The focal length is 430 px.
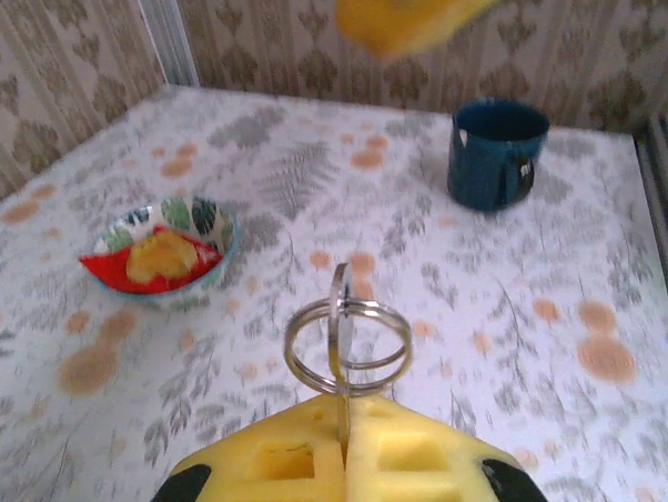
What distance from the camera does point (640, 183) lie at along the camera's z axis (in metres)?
0.463

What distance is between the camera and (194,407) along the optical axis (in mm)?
313

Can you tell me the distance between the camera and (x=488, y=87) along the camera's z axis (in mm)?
605

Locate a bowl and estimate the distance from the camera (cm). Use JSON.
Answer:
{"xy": [206, 228], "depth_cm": 40.8}

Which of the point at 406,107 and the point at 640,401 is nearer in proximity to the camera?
the point at 640,401

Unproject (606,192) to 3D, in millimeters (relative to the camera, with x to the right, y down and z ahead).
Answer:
(292, -62, 456)

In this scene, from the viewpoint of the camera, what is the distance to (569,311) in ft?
1.151

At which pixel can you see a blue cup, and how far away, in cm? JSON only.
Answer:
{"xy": [495, 156], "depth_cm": 38.9}

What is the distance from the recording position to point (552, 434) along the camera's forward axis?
28.2 centimetres

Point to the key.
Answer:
(337,307)

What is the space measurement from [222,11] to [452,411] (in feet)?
2.177

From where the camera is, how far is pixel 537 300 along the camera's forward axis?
36.1 cm

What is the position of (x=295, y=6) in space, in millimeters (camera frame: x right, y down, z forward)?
(-55, -355, 627)

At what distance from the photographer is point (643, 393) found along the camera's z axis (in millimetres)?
297

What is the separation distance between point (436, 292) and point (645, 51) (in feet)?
1.372

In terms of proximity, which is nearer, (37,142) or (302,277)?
(302,277)

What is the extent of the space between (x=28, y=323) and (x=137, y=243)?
122 mm

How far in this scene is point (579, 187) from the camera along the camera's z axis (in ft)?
1.528

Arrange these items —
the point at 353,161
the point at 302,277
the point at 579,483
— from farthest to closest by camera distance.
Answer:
1. the point at 353,161
2. the point at 302,277
3. the point at 579,483

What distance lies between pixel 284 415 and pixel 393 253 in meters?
0.341
